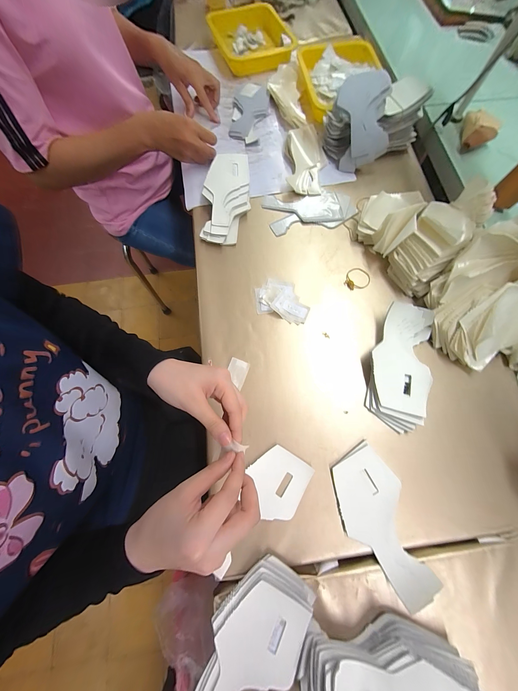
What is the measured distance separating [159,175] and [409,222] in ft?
2.05

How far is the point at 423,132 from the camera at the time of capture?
51.5cm

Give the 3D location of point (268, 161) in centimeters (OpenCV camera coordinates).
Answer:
(2.1, -41.8, 52.7)

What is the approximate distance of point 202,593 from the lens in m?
0.44

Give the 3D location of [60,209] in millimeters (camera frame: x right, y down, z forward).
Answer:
(-1090, -746, 1270)

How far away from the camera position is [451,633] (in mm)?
288

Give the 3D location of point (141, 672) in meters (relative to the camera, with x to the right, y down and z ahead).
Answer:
(-0.405, 1.126, 0.797)

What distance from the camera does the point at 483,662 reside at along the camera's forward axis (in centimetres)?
28.1

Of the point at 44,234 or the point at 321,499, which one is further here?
the point at 44,234

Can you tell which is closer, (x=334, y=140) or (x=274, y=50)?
(x=334, y=140)

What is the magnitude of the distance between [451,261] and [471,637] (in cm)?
51.8

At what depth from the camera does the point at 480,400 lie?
382 millimetres

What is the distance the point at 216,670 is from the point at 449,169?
0.93 metres

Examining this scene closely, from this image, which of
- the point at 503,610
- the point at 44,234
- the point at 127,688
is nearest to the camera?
the point at 503,610

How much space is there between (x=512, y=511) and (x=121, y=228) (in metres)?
1.00

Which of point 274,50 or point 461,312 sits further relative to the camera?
point 274,50

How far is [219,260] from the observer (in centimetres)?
46.8

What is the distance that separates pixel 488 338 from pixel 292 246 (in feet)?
1.17

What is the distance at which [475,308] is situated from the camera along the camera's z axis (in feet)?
1.18

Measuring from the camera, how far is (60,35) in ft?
1.23

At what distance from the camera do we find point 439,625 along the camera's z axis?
294 millimetres

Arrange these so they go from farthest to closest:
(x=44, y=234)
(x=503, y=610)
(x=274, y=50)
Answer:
(x=44, y=234)
(x=274, y=50)
(x=503, y=610)

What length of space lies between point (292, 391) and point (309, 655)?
0.31m
